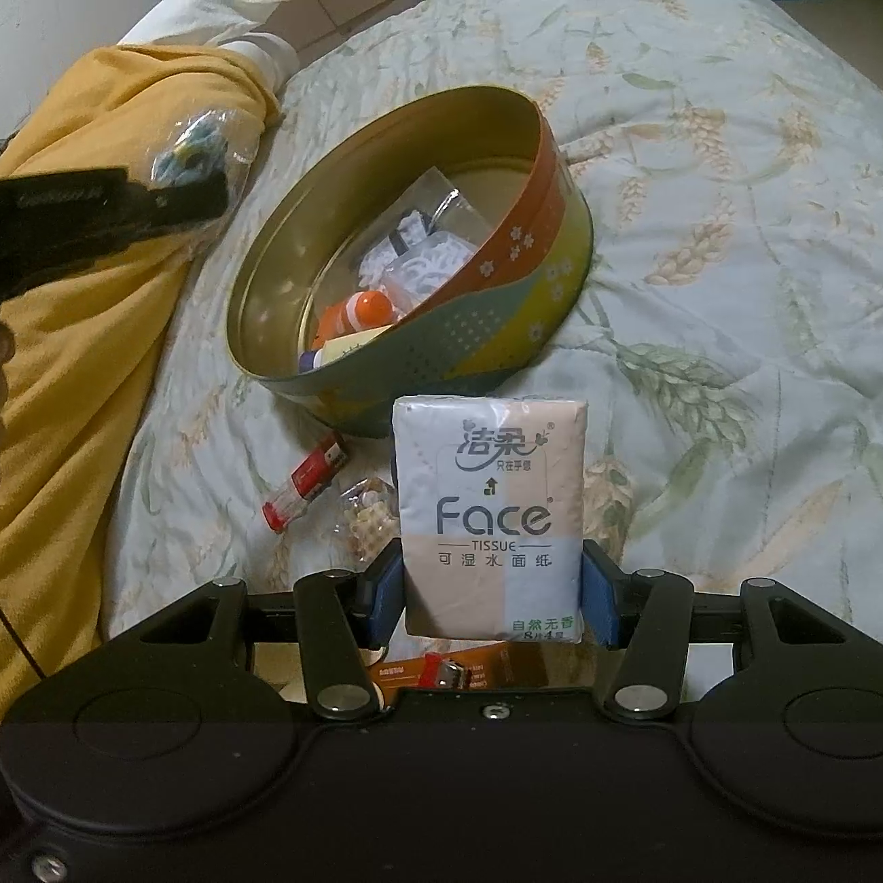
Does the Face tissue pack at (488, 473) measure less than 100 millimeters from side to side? yes
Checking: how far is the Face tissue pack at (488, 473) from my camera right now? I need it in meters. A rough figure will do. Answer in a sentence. The distance from the camera to the Face tissue pack at (488, 473) is 0.12 meters.
